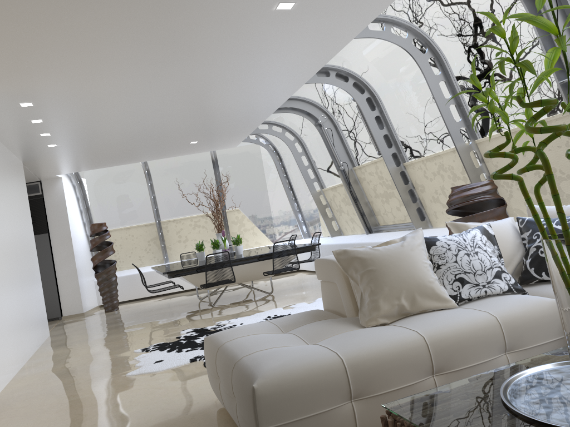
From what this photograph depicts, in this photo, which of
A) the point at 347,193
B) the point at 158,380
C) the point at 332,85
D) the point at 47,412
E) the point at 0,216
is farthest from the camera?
the point at 347,193

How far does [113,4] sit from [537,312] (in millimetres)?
3426

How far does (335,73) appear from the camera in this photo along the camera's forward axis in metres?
7.13

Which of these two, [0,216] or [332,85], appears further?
[332,85]

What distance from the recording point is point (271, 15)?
13.7 feet

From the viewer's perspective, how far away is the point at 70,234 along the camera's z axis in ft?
33.6

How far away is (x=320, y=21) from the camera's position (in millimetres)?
4481

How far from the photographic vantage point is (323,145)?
9.37 m

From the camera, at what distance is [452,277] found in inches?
118

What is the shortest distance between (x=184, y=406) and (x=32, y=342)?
419 centimetres

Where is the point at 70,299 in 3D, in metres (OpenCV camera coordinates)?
(-4.43, 1.77, 10.18)

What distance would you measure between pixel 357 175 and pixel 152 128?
3506mm

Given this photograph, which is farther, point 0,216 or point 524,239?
point 0,216

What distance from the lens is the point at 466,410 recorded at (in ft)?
5.35

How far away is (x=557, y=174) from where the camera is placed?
4.98 meters

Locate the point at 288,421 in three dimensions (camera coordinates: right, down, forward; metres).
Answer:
(0.02, 0.92, 2.19)

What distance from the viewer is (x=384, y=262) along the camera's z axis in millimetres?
2951

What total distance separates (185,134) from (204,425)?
5891 mm

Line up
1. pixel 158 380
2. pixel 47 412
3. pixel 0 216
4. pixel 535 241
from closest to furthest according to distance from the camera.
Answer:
pixel 535 241 < pixel 47 412 < pixel 158 380 < pixel 0 216

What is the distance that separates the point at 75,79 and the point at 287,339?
140 inches

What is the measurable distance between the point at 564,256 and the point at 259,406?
4.49 feet

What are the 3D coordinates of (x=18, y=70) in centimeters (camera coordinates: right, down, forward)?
(-239, -128, 442)

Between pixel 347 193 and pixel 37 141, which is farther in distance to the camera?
pixel 347 193
